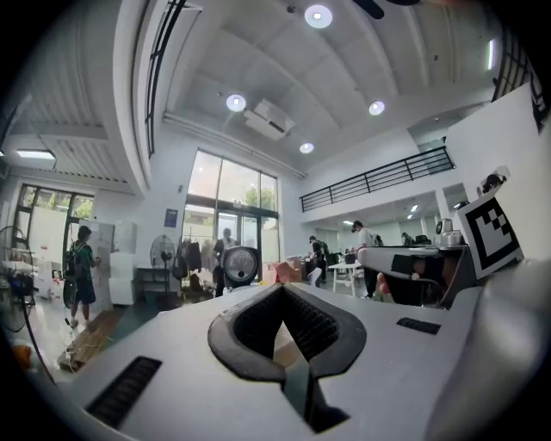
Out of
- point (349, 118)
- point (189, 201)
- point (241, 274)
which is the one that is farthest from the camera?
point (349, 118)

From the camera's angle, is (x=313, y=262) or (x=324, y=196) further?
(x=324, y=196)

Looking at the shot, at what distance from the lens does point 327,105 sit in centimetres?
365.3

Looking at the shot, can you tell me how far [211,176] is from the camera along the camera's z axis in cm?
388.9

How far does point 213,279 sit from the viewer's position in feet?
9.681

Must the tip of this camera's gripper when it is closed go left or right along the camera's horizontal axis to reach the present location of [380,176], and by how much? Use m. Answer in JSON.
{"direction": "right", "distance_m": 3.566}

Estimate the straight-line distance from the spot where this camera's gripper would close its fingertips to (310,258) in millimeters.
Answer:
4832

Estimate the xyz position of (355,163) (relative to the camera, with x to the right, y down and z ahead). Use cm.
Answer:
(305.7, -228.1, 461.4)

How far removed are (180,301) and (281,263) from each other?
253.3 centimetres

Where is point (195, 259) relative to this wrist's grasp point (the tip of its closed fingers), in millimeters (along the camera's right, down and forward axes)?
(-2037, 905, 2604)

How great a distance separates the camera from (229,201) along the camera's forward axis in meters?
4.200

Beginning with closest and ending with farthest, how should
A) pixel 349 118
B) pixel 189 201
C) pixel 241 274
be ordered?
pixel 241 274 < pixel 189 201 < pixel 349 118

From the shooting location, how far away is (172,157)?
2882 millimetres

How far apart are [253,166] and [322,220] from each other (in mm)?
3724

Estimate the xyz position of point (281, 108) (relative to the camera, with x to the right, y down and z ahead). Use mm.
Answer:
(27, -3998, 3840)

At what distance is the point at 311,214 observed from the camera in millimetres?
5724

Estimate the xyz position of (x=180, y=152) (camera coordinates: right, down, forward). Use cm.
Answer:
(-295.1, -197.2, 305.4)

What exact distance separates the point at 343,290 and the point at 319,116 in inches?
233.46

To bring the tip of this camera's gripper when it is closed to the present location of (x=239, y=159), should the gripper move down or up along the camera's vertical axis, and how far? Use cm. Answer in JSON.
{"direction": "up", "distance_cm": 233.7}

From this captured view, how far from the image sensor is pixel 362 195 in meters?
4.275

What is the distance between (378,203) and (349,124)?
3421 mm

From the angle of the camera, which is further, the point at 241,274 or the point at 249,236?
the point at 249,236

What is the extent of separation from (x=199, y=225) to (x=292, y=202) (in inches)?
155.68

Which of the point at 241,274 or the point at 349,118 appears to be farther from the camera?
the point at 349,118

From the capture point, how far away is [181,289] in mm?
2461

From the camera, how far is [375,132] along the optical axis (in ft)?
13.109

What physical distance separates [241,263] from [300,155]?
6.546m
